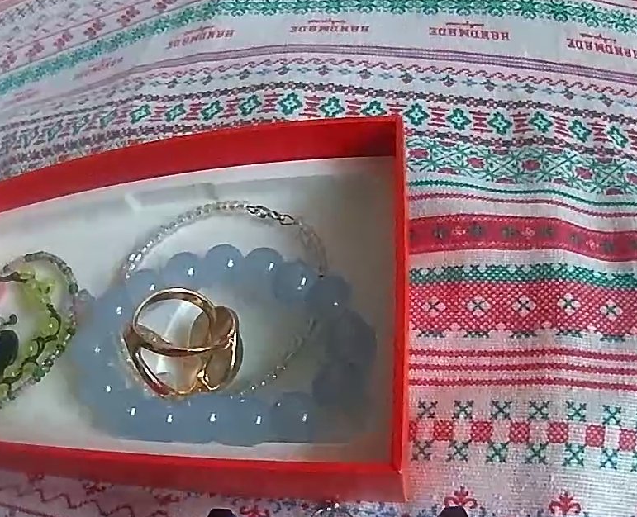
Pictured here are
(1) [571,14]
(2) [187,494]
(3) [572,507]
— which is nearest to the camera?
(3) [572,507]

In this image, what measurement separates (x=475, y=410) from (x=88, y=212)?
141 mm

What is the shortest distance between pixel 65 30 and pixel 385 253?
330 millimetres

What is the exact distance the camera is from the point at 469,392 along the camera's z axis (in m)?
0.143

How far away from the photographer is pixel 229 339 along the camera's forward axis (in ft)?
0.398

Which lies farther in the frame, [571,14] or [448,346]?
[571,14]

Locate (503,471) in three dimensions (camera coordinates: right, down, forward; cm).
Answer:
(5.2, 5.8, 12.6)

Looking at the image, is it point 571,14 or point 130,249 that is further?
point 571,14

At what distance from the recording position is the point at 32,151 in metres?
0.240

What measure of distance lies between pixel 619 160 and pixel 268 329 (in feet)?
0.521

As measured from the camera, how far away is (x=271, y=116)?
216 millimetres

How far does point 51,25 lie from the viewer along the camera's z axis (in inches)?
12.86

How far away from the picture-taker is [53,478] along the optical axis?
0.150m

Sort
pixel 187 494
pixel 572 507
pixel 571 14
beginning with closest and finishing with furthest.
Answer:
pixel 572 507 → pixel 187 494 → pixel 571 14

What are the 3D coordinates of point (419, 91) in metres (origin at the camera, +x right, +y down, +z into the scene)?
(0.045, -0.080, 0.226)

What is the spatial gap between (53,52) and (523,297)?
1.142 feet

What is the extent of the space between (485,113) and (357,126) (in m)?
0.104

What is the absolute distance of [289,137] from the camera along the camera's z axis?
5.64 inches

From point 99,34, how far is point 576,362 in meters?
0.341

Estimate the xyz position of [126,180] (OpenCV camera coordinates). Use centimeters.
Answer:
(-6.2, -2.8, 16.0)

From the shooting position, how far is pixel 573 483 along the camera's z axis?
4.64 inches

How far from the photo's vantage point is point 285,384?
118mm

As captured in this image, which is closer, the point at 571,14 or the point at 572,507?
the point at 572,507
